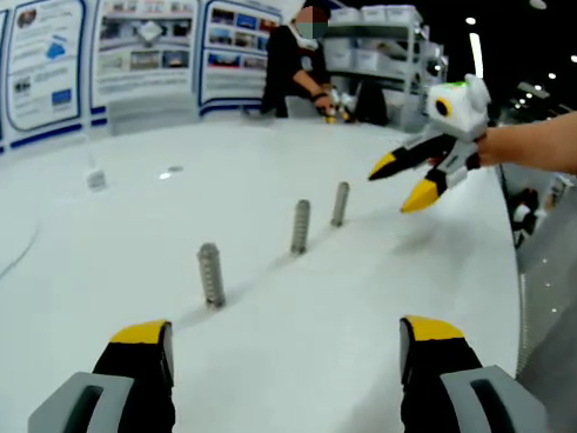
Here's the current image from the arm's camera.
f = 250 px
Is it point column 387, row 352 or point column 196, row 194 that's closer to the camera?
The nearer one is point column 387, row 352.
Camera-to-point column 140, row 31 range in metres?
Point column 140, row 31 sits about 1.316m away.
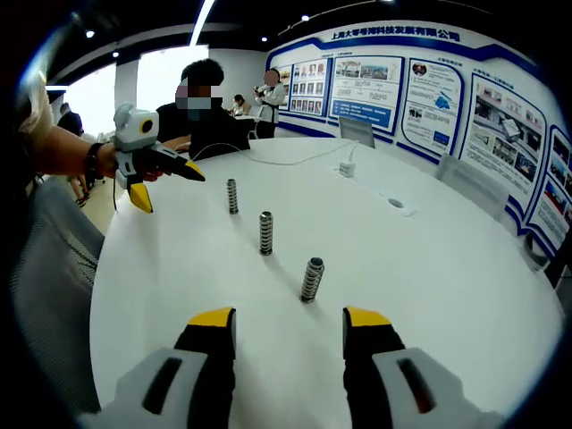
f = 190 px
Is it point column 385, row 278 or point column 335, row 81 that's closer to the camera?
The nearer one is point column 385, row 278.
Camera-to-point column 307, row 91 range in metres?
Point column 307, row 91 sits about 2.762m away.
